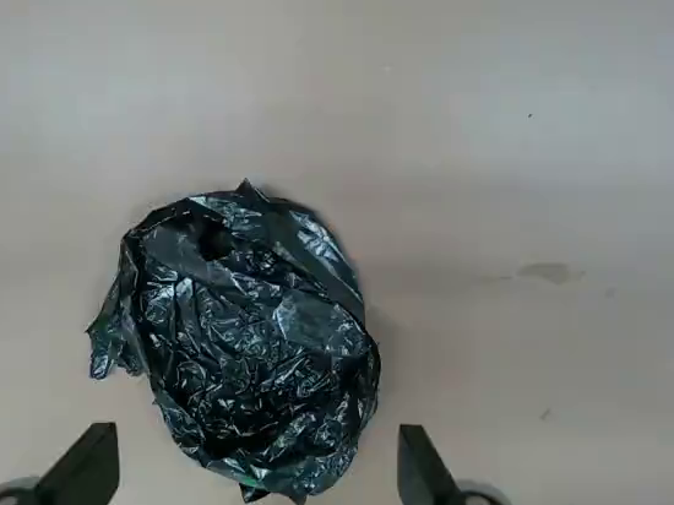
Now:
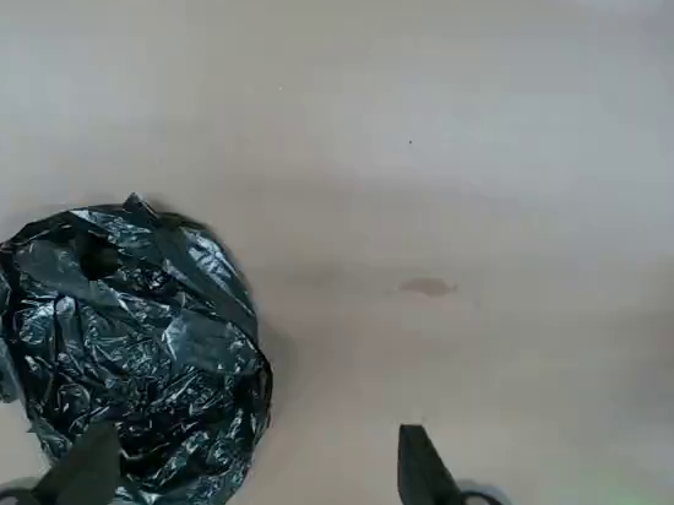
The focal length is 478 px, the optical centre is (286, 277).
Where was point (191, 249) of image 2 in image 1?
[300, 232]
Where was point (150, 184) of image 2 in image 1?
[262, 171]
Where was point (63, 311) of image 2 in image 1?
[182, 293]
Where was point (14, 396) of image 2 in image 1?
[140, 370]
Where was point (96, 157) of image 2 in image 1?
[212, 148]
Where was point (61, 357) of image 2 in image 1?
[180, 336]
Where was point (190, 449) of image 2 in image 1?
[298, 429]
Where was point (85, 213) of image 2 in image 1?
[202, 199]
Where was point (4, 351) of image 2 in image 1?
[132, 328]
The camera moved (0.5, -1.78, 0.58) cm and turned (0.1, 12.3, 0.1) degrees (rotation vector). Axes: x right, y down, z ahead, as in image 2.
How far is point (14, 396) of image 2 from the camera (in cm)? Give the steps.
Same point in image 1: (140, 370)
Lens distortion: small
Without the rotation = (140, 370) rotated by (-0.1, -12.3, -0.1) degrees = (18, 380)
Parallax in y = 380 - 396 = -16 px
Pixels from centre = 380 - 277 = 103 px
Depth = (focal length * move down - pixels from centre * move ahead) / parallax = (478 * (-1.78) - 103 * 0.58) / (-16) = (-850.84 - 59.74) / (-16) = -910.58 / (-16) = 56.9 cm
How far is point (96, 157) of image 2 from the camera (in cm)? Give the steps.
Same point in image 1: (212, 148)
Lens distortion: small
Without the rotation = (212, 148) rotated by (-0.1, -12.3, -0.1) degrees = (101, 142)
Parallax in y = 142 - 157 = -15 px
Pixels from centre = 142 - 277 = -135 px
Depth = (focal length * move down - pixels from centre * move ahead) / parallax = (478 * (-1.78) - (-135) * 0.58) / (-15) = (-850.84 - (-78.3)) / (-15) = -772.54 / (-15) = 51.5 cm
